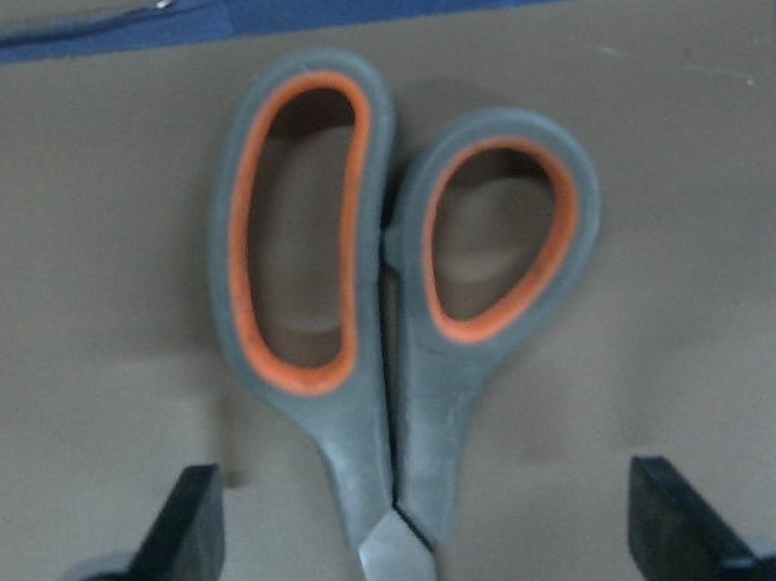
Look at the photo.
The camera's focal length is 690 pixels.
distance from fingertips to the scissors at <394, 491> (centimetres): 1.2
